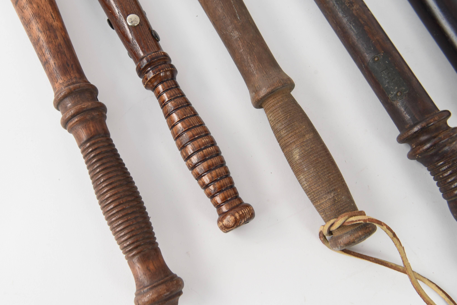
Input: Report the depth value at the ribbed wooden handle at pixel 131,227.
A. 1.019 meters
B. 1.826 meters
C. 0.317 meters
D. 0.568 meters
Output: C
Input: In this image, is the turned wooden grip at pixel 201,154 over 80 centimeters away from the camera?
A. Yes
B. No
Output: B
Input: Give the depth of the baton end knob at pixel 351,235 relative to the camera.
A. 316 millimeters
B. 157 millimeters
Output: A
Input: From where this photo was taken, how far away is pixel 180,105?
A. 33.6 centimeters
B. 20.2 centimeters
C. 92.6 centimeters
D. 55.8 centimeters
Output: A
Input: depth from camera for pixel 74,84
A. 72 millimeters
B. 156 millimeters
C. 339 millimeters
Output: C
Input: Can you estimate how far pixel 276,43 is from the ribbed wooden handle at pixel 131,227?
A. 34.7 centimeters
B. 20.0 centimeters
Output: B
